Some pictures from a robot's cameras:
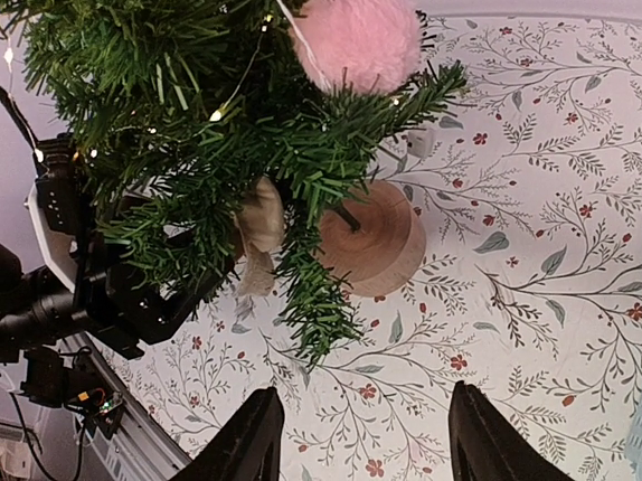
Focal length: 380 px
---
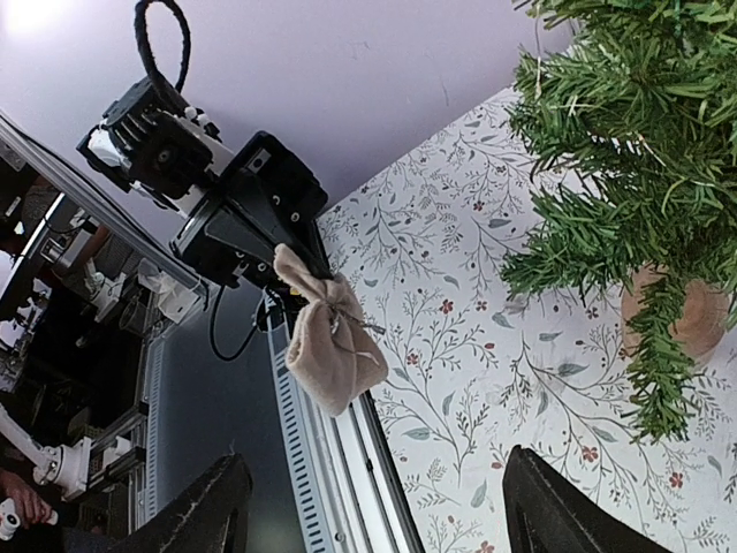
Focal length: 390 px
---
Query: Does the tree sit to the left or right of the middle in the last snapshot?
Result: right
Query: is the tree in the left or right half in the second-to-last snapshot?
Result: left
